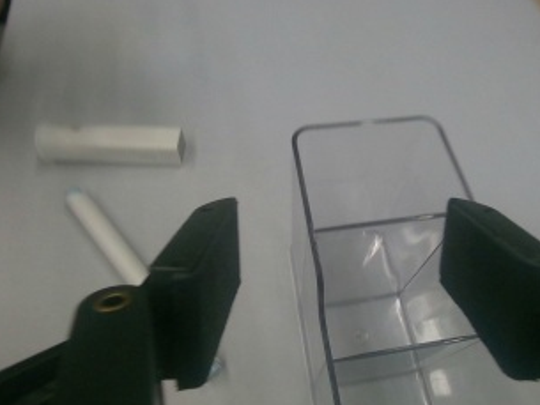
whats closer to the camera the white stick-shaped marker seen at (101, 223) or pixel (489, 377) -> pixel (489, 377)
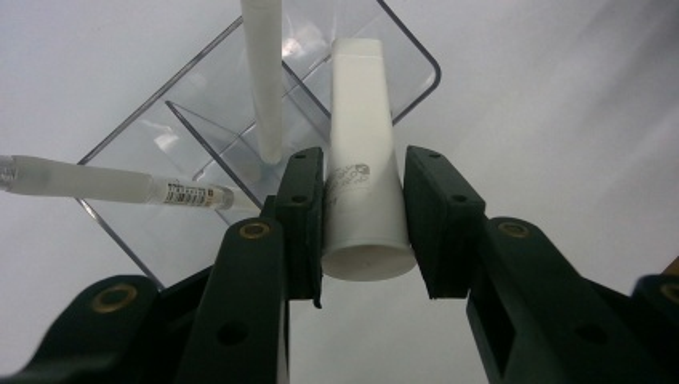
whats closer to the camera the thin white stick seen at (265, 76) or the organizer seen at (199, 136) -> thin white stick
